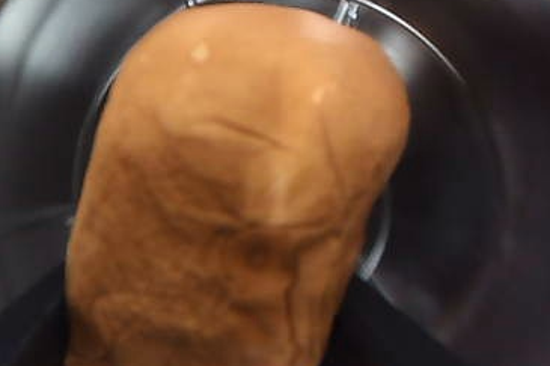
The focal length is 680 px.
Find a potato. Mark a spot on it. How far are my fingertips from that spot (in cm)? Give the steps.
Where the fingertips would meet: at (196, 282), depth: about 12.3 cm
Potato: at (232, 229), depth: about 8.8 cm
Forward = object depth - fingertip depth = 8.8 - 12.3 = -3.5 cm
Right of the fingertips: about 0.4 cm
Down from the fingertips: about -1.5 cm
Straight-line distance = sqrt(forward^2 + right^2 + down^2) = sqrt((-3.5)^2 + 0.4^2 + (-1.5)^2) = 3.8 cm
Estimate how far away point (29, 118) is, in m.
0.145
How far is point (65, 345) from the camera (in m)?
0.107
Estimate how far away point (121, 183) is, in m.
0.096
